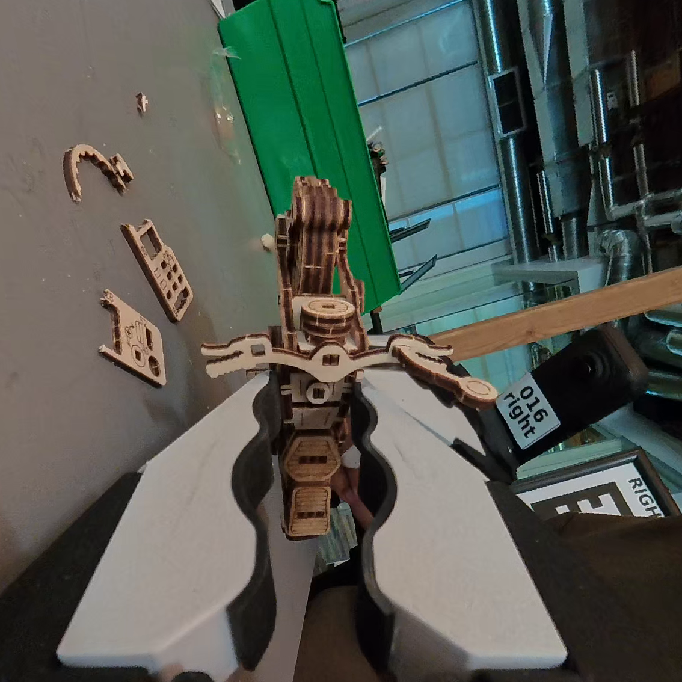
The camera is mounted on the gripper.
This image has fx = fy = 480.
Q1. What distance separates point column 273, row 407 from the camera? Report lengths in meters. Answer in JSON.
A1. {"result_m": 0.121}

Q2. How much distance lies between point column 361, row 483 and point column 210, row 118, point to point? Report lengths in meters. Answer in JSON.
A2. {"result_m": 0.320}

Q3. Work out how far point column 361, row 483 is from the camera's viewpoint. Report lengths in meters. Answer in JSON.
A3. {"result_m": 0.107}

Q4. Please compare point column 44, row 137 and point column 676, row 174 and say which is nearer to the camera. Answer in JSON.
A4. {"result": "point column 44, row 137"}

Q5. What depth would a depth sensor at the camera report for point column 210, row 118? Report lengths in meters. Answer in JSON.
A5. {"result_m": 0.357}

Q6. Tell me how far into the scene point column 46, row 210 sits, measured from the camera. Report lengths in meters. Answer in JSON.
A6. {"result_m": 0.135}

Q7. Is the separation between point column 210, row 20 and the camera under 0.23 m? Answer in JSON.
A7. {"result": false}

Q8. How far is point column 44, row 137 away from point column 273, row 407? Report lengths in meters. Answer in JSON.
A8. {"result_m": 0.102}

